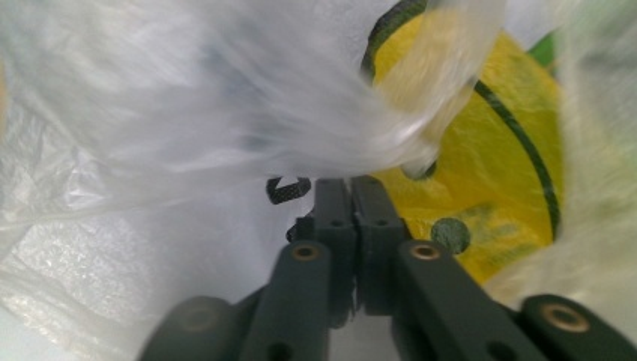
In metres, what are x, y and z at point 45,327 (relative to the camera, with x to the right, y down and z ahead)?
(-0.103, 0.056, 0.123)

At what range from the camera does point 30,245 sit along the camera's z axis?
140 mm

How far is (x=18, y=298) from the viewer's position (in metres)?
0.128

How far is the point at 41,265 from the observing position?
137 millimetres

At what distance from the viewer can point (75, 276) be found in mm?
137

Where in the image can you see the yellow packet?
(498, 167)

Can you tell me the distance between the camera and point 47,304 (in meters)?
0.128

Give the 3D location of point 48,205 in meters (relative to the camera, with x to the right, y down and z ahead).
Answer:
(-0.123, 0.012, 0.148)

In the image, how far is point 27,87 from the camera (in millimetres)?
184

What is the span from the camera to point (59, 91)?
0.590ft

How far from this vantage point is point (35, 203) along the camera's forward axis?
0.149 m
